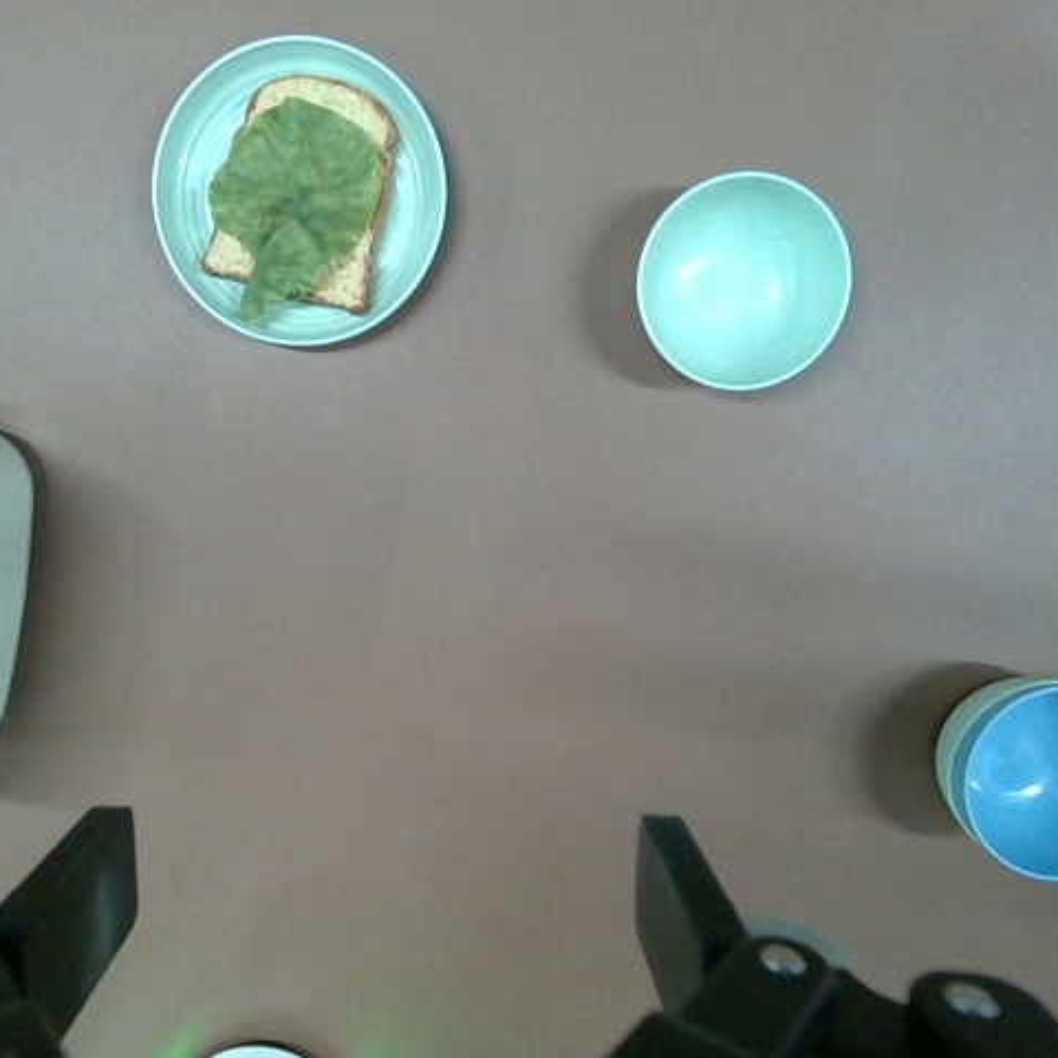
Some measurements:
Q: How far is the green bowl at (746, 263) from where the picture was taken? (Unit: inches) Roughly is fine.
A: 23
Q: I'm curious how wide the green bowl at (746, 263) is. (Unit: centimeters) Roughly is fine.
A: 13
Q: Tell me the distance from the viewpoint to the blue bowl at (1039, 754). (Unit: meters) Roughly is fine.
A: 0.61
